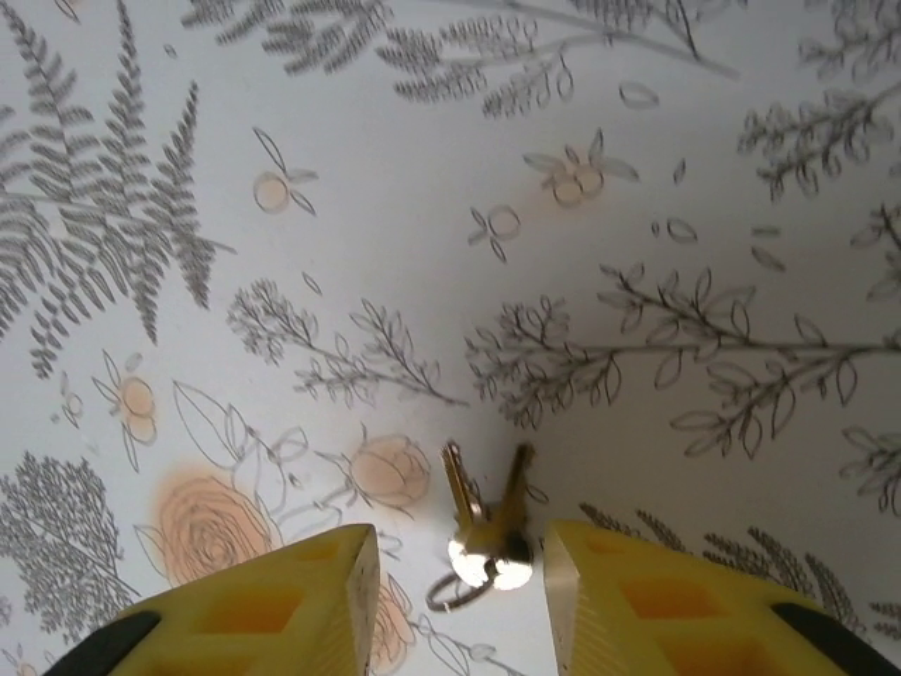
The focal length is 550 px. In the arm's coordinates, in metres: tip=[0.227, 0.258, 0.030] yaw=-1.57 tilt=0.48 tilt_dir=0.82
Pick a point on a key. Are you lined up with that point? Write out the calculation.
Key: pixel (486, 541)
Going straight down, the gripper lands at: (493, 503)
Gap right in the picture ≈ -0.001 m
Gap up in the picture ≈ -0.008 m
Picture right, in the arm's axes = (cos(yaw), sin(yaw)) = (cos(-1.57), sin(-1.57)) = (0.001, -1.000)
Picture up, in the arm's axes = (-sin(yaw), cos(yaw)) = (1.000, 0.001)
Move = gap right × picture right + gap up × picture up = -0.001 × (0.001, -1.000) + (-0.008) × (1.000, 0.001) = (-0.008, 0.001) m
Target = tip + move = (0.227, 0.258) + (-0.008, 0.001) = (0.219, 0.259) m
Length of the move = √((-0.008)² + 0.001²) = 0.008 m
Lined up (within 0.02 m)? 0.008 < 0.02, so yes
